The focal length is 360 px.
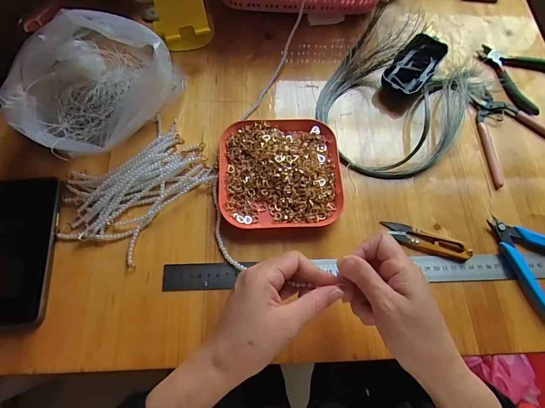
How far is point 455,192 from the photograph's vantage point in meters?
0.436

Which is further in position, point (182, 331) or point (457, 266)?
point (457, 266)

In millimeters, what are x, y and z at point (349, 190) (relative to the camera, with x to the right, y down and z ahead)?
(93, -16, 430)

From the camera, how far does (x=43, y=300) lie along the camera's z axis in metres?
0.365

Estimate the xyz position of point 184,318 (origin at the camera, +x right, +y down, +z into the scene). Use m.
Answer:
(-0.092, 0.118, 0.368)

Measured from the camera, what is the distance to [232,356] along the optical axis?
0.877ft

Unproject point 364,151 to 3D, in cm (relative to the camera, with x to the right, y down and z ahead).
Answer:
(11.8, -6.7, 45.4)

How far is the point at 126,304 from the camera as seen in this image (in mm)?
373

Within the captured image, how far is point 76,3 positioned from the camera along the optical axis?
49.8 cm

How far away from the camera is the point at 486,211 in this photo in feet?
1.395

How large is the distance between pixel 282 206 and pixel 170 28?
0.277 m

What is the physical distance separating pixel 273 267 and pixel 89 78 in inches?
13.05

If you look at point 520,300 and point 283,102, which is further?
point 283,102

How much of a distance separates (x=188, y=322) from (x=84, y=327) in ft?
0.346

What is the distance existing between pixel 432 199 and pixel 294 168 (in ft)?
0.563

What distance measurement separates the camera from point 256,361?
266 millimetres

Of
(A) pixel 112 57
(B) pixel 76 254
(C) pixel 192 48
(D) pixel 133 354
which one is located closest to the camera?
(D) pixel 133 354

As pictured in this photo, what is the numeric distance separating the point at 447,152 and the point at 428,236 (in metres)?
0.122

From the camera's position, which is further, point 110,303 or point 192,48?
point 192,48

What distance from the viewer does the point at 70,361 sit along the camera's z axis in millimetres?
349

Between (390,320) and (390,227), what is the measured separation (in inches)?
6.24

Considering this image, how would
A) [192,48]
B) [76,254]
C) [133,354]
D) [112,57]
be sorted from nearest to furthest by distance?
[133,354] → [76,254] → [112,57] → [192,48]

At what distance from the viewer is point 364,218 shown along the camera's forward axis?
16.50 inches
